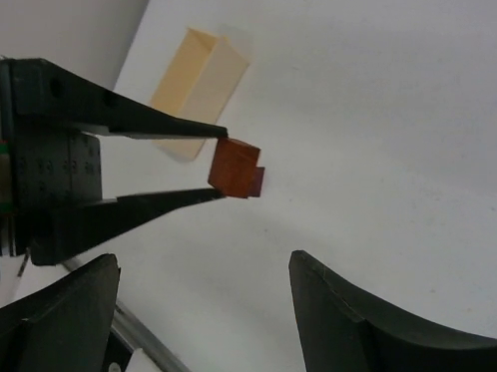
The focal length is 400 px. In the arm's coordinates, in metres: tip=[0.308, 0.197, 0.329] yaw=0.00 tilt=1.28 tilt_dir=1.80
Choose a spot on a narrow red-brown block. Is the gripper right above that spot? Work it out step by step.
Narrow red-brown block: pixel (232, 176)
Where the gripper would land: (407, 308)
Gap right in the image ≈ -0.022 m
Gap up in the image ≈ 0.057 m
Image right, in the arm's axes = (cos(yaw), sin(yaw)) = (cos(0.00), sin(0.00)) = (1.000, 0.000)
Image up, in the arm's axes = (-sin(yaw), cos(yaw)) = (0.000, 1.000)
Move = gap right × image right + gap up × image up = -0.022 × (1.000, 0.000) + 0.057 × (0.000, 1.000) = (-0.022, 0.057) m
New position = tip + move = (0.308, 0.197) + (-0.022, 0.057) = (0.286, 0.254) m
Distance to move = √((-0.022)² + 0.057²) = 0.061 m
Lined up (within 0.02 m)? 0.061 ≥ 0.02, so no
